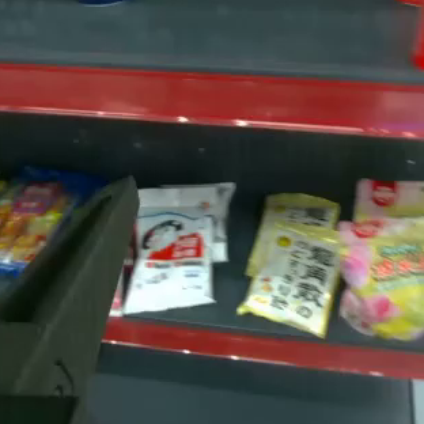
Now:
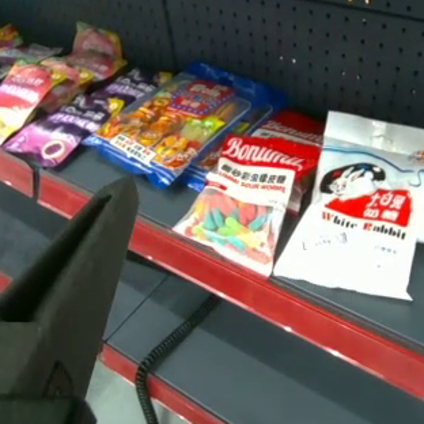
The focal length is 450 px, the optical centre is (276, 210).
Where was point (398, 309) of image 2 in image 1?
[208, 310]
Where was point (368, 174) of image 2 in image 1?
[172, 228]
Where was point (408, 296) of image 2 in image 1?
[212, 300]
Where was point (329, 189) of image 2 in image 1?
[147, 246]
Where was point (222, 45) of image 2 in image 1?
[42, 150]
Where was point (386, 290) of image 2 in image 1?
[198, 300]
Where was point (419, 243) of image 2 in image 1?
[215, 264]
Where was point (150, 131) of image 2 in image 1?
[2, 236]
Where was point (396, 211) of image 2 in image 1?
[193, 248]
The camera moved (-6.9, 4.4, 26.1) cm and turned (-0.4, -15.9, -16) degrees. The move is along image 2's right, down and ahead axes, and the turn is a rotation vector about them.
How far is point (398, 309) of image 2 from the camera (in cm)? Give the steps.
In image 1: (208, 310)
Lens distortion: small
Corrected for the turn = (208, 310) rotated by (0.4, 15.9, 16) degrees = (308, 301)
Parallax in x = 308 − 398 = -90 px
Pixels from centre = 308 − 276 = 32 px
Depth = (focal length × move right − pixels from centre × move ahead) ÷ parallax = (450 × (-6.9) − 32 × 26.1) ÷ (-90) = (-3105 − 835.2) ÷ (-90) = -3940.2 ÷ (-90) = 43.8 cm
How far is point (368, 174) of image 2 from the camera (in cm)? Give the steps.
In image 1: (172, 228)
Lens distortion: small
Corrected for the turn = (172, 228) rotated by (0.4, 15.9, 16) degrees = (297, 213)
Parallax in x = 297 − 368 = -71 px
Pixels from centre = 297 − 276 = 21 px
Depth = (focal length × move right − pixels from centre × move ahead) ÷ parallax = (450 × (-6.9) − 21 × 26.1) ÷ (-71) = (-3105 − 548.1) ÷ (-71) = -3653.1 ÷ (-71) = 51.5 cm
